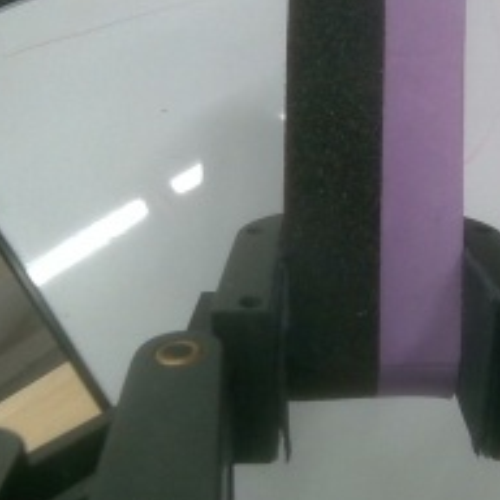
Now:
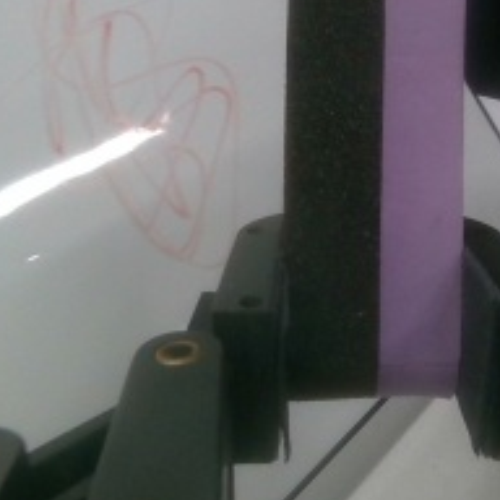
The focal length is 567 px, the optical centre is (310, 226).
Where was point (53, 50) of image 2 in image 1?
out of view
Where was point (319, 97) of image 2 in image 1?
moved
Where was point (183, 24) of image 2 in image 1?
out of view
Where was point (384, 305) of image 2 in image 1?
moved
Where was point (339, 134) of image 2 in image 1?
moved
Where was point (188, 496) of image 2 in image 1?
on the gripper
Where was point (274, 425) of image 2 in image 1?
on the gripper
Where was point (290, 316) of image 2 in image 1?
on the gripper
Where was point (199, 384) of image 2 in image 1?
on the gripper
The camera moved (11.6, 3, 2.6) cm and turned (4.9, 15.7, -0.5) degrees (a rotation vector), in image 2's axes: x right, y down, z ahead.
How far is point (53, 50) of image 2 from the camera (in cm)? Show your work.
Match in image 1: out of view, so can't triangulate
Depth ≈ 21.3 cm
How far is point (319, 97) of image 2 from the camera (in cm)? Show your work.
Match in image 1: it moved, so can't triangulate
Depth ≈ 9.2 cm
